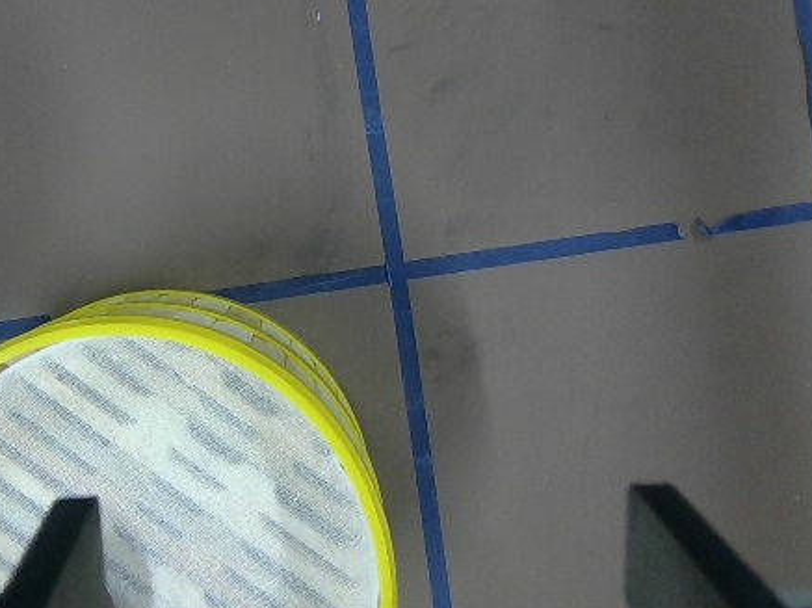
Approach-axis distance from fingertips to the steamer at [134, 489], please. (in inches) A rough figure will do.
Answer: 9 inches.
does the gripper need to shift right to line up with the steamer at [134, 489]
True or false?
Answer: False.
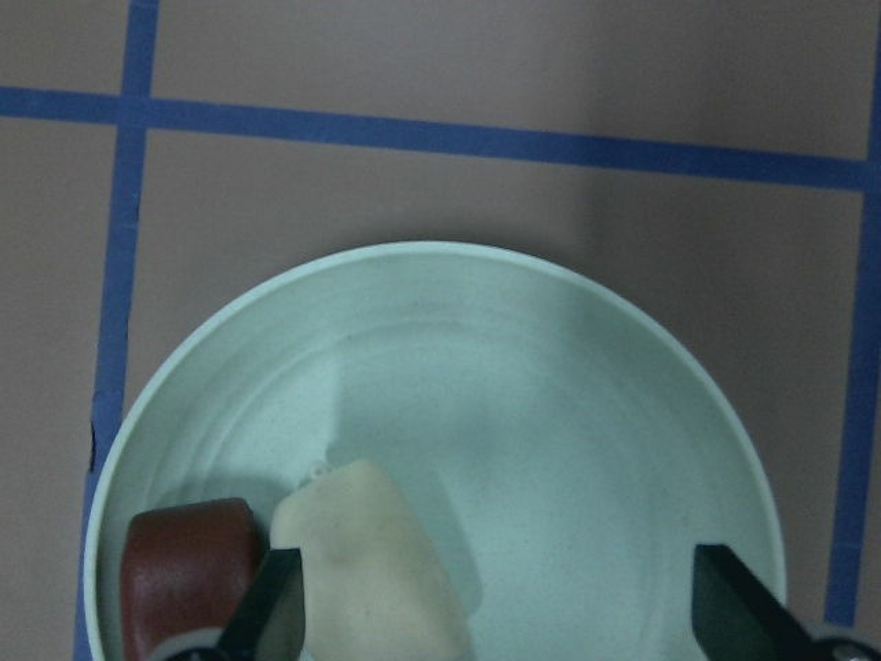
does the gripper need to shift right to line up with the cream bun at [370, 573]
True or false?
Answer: False.
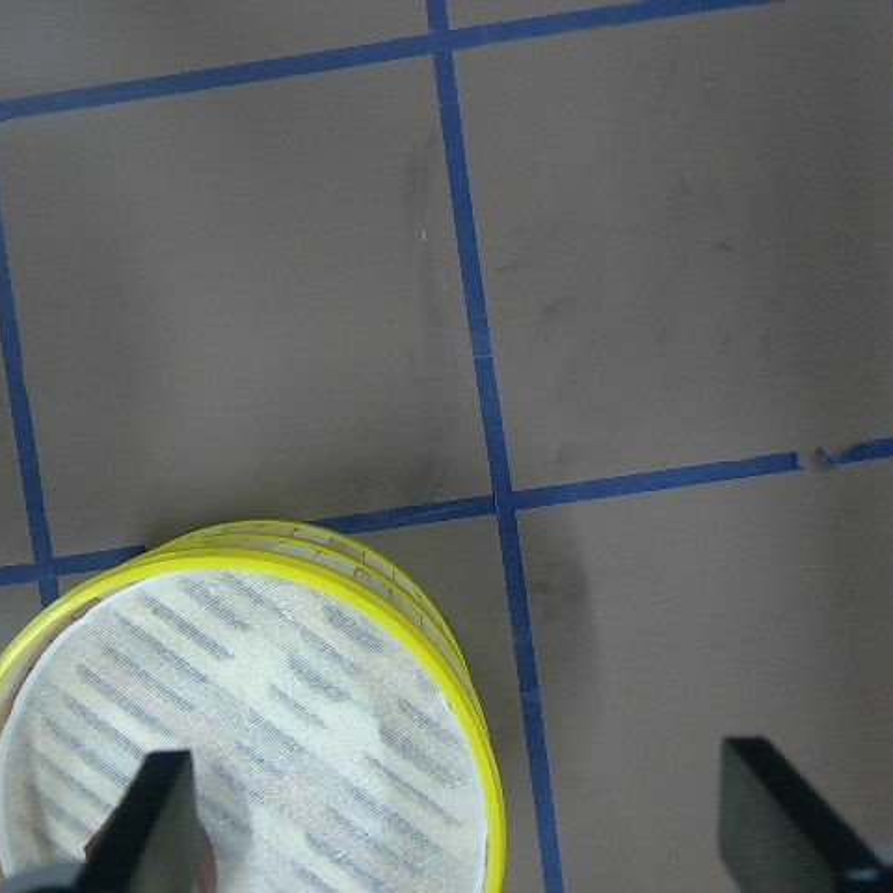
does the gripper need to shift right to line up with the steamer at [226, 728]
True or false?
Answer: False.
